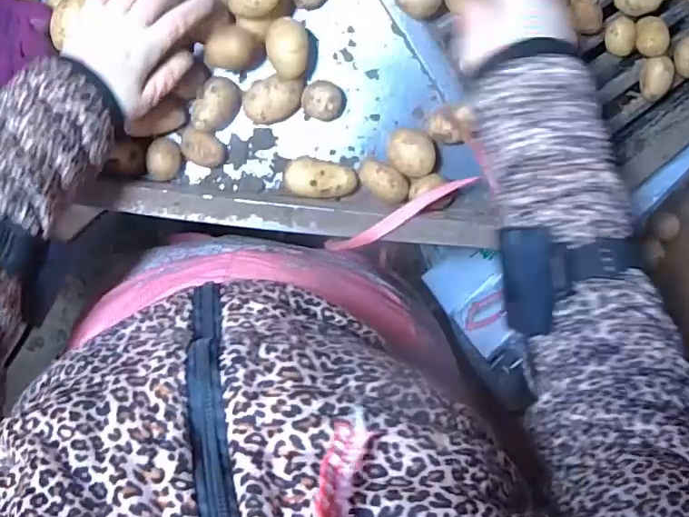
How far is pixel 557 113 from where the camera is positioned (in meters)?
0.333

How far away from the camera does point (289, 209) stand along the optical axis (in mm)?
477

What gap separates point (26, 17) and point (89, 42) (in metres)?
0.095

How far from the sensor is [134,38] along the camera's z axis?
37.4 cm

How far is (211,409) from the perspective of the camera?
23.0cm

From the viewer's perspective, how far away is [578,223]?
331 mm

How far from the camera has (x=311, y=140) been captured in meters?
0.512

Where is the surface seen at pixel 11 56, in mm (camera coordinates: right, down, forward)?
(-294, -154, 396)

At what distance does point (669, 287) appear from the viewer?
0.723 metres

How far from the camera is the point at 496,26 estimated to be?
35.3 cm

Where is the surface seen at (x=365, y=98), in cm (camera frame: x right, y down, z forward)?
(1.8, -14.9, 50.9)

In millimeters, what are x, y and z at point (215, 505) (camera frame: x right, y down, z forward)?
(-48, 89, 184)

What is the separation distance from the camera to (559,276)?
32.7 centimetres
